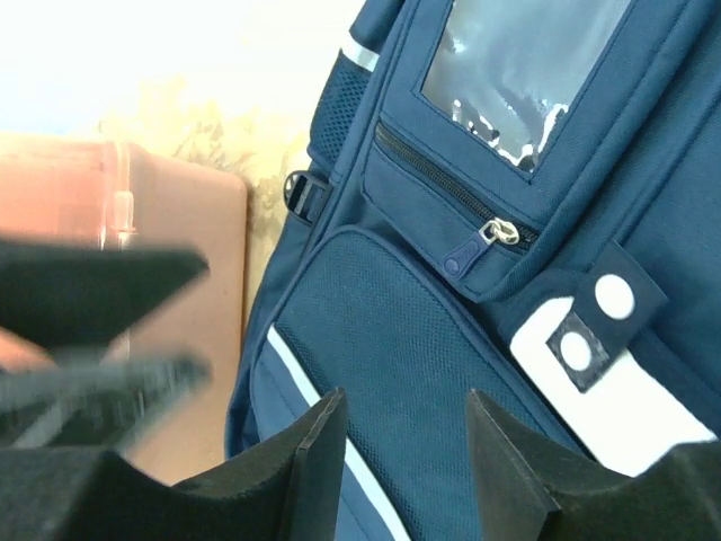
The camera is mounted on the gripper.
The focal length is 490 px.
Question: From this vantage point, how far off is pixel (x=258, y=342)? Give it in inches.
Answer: 12.8 inches

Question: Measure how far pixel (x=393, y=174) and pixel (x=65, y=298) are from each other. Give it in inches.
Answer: 6.0 inches

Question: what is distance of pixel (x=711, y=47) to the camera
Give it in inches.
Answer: 5.7 inches

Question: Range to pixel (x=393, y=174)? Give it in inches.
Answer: 9.8 inches

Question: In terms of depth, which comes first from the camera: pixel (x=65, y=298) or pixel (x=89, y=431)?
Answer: pixel (x=89, y=431)

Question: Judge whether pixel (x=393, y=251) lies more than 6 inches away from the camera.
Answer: yes

